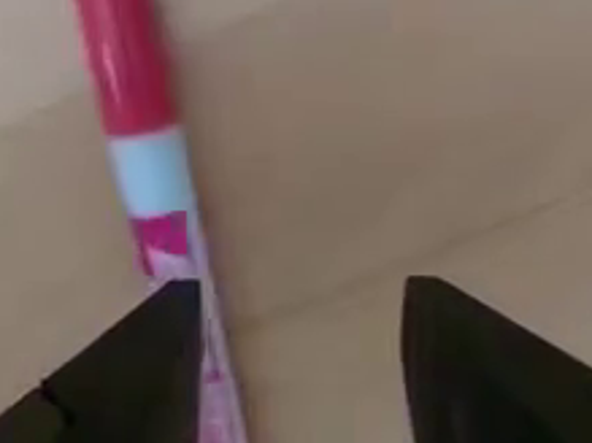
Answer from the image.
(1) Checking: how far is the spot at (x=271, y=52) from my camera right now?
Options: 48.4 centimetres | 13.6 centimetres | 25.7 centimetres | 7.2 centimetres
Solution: 13.6 centimetres
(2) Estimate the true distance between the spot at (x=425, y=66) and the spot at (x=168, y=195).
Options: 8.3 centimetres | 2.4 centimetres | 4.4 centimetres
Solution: 4.4 centimetres
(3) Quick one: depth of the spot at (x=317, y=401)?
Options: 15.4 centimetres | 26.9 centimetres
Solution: 15.4 centimetres
